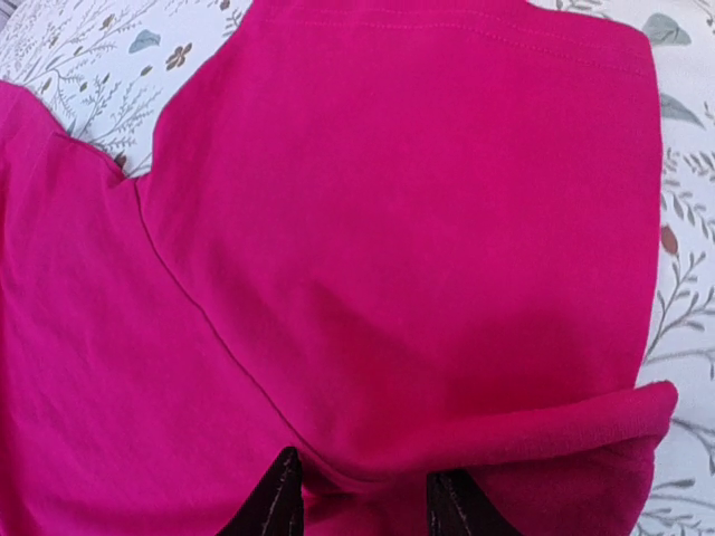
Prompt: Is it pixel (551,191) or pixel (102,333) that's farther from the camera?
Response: pixel (102,333)

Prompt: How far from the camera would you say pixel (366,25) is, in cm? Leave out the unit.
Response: 12.4

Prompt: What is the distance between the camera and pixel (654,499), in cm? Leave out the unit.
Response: 7.4

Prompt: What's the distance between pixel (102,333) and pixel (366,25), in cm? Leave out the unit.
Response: 16.1

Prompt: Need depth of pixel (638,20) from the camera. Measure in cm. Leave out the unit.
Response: 9.9

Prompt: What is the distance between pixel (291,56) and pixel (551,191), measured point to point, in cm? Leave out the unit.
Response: 10.6

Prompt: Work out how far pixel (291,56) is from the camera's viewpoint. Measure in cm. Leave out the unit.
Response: 13.0

